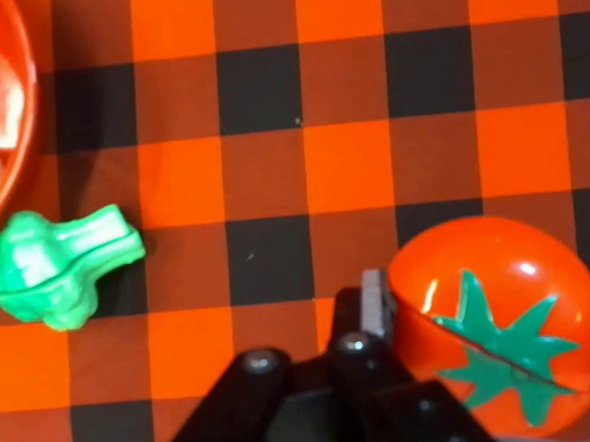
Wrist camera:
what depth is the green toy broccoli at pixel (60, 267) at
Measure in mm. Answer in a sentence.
The camera is separated from the green toy broccoli at pixel (60, 267) by 266 mm.

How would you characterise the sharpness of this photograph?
The photograph is somewhat soft and lacks fine detail.

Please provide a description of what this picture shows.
The picture shows a dark gripper beside a shiny red toy tomato with a green leafy top, with a green toy resembling broccoli and part of a round red object at the left, all on an orange and black checked cloth.

